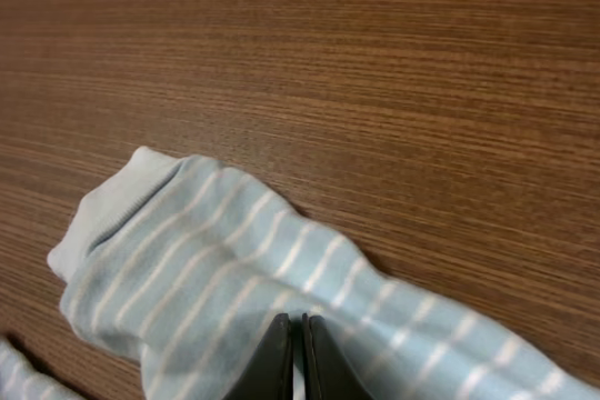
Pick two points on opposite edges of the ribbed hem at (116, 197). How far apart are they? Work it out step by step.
True size ~ 5.9 cm
Edge pixels: (50, 265), (160, 153)
Size in pixels = sqrt((160 - 50)**2 + (265 - 153)**2) = 157 px
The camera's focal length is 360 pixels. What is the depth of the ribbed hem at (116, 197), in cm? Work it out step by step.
Depth = focal length * true size / size in pixels = 360 * 5.9 / 157 = 13.5 cm
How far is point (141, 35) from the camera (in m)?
0.19
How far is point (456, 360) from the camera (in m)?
0.09
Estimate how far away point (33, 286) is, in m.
0.15
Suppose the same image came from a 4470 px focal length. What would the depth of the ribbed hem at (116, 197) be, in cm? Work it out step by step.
Depth = focal length * true size / size in pixels = 4470 * 5.9 / 157 = 168.0 cm
